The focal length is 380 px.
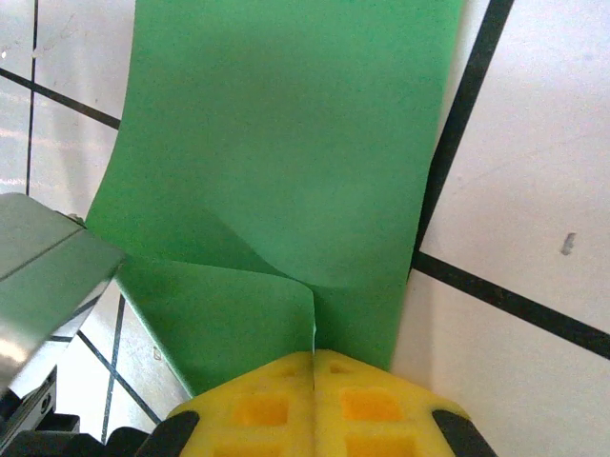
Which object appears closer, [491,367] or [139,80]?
[491,367]

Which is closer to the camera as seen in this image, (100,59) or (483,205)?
(483,205)

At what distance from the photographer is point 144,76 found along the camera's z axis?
0.410 ft

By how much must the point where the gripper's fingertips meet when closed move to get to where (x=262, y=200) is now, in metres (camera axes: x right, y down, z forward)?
(-0.013, -0.043, 0.005)

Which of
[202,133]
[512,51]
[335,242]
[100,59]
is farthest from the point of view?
[100,59]

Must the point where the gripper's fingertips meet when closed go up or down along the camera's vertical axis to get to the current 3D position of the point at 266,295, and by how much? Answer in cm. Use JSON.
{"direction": "up", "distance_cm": 1.8}

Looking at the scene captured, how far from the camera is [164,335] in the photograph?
0.12 m

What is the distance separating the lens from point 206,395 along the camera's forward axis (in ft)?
0.23

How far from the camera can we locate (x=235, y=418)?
6.8cm

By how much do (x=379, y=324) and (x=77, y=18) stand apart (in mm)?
166

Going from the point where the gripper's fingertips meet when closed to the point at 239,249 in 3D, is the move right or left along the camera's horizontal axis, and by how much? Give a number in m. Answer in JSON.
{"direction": "left", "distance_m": 0.020}

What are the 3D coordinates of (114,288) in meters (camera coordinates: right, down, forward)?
(-0.077, 0.023, 0.151)

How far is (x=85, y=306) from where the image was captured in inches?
3.44

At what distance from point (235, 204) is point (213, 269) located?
0.02 m

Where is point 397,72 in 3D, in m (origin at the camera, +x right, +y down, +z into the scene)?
(0.019, -0.032, 0.075)

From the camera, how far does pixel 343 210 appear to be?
0.278ft

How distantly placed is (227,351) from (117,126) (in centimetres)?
9.4

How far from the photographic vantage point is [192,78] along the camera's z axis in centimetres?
11.1

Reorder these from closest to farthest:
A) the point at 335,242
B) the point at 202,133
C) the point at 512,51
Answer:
the point at 512,51
the point at 335,242
the point at 202,133

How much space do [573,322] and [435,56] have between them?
54mm

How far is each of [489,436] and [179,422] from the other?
58 mm

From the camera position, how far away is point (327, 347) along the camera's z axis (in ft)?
0.30

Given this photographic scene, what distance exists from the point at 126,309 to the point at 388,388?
116mm

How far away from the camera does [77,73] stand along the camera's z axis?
0.15 meters

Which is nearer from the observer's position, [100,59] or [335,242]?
[335,242]

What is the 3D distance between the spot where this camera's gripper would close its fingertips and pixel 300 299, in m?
0.02

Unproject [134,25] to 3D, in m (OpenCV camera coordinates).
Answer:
(-0.058, -0.071, 0.127)
